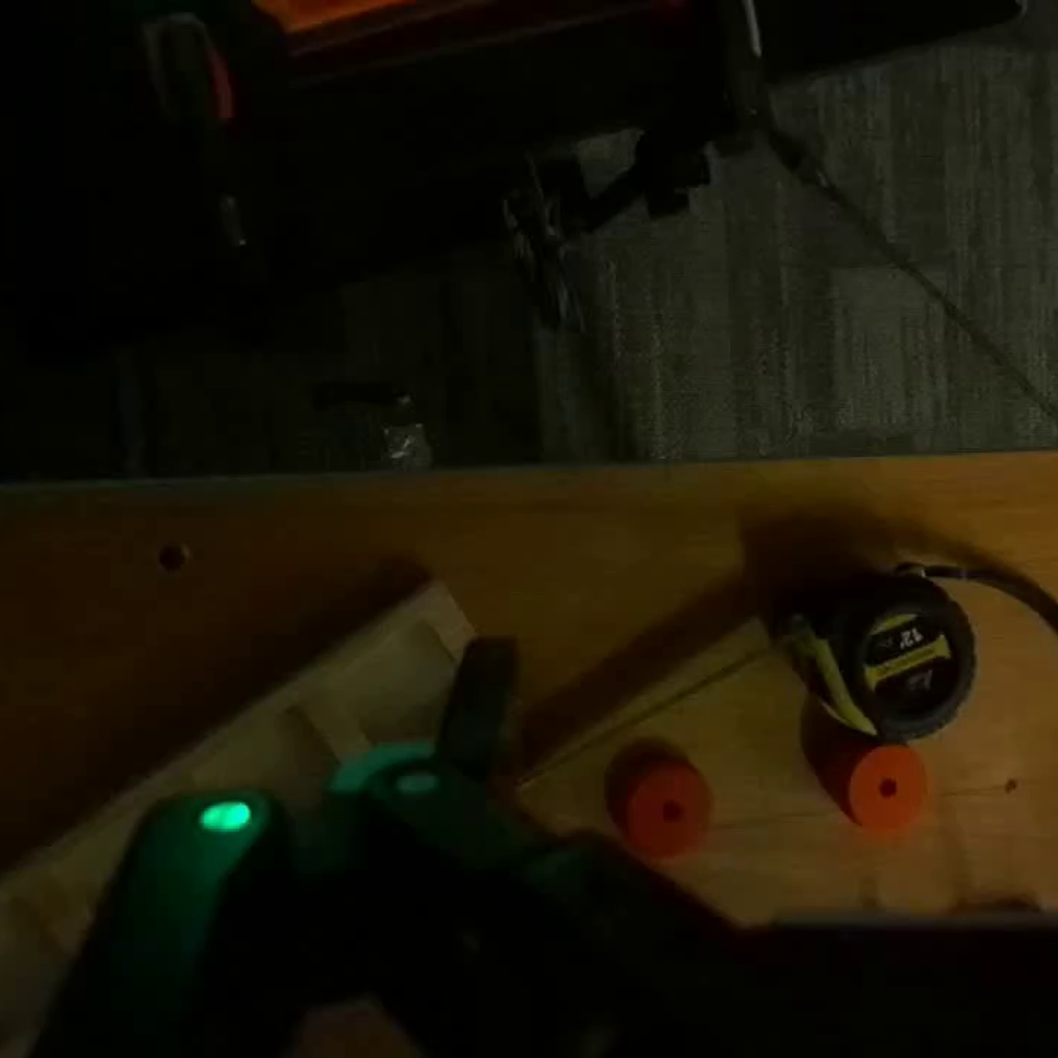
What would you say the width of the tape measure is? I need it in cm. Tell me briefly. The tape measure is roughly 6.5 centimeters across.
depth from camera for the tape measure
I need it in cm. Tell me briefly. In camera coordinates, the tape measure has a depth of 40.2 centimeters.
